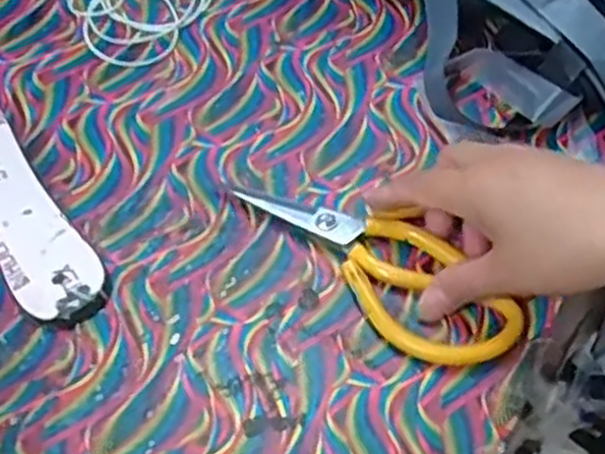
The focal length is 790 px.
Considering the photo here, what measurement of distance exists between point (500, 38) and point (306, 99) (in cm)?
13.5

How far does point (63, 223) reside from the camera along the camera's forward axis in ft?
1.50

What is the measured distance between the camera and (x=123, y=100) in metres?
0.53

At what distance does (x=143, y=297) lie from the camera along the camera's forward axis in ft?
1.42

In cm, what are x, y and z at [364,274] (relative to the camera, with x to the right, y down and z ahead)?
(3.3, 2.5, 42.2)

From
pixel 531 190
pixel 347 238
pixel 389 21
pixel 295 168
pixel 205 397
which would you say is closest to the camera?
pixel 531 190

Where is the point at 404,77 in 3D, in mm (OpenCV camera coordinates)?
(67, -98, 519)

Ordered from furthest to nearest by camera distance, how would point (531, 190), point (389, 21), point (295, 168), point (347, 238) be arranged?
point (389, 21) > point (295, 168) > point (347, 238) > point (531, 190)

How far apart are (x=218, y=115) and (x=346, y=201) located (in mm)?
112

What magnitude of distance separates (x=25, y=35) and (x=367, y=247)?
0.29m

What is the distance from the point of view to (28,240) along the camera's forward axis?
450 mm

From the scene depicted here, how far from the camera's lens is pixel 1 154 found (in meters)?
0.48

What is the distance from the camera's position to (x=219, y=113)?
1.693 ft

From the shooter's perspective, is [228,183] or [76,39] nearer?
[228,183]

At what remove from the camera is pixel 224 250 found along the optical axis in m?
0.45

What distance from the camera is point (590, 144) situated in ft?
1.55

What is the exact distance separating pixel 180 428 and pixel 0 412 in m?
0.09

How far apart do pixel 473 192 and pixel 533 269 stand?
46 mm

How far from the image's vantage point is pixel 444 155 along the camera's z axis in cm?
43.1

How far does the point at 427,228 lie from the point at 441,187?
0.05 meters

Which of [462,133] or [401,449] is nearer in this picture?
[401,449]

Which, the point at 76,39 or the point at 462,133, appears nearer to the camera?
the point at 462,133

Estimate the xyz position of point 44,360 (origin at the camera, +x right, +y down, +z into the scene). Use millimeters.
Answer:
(-130, 68, 414)
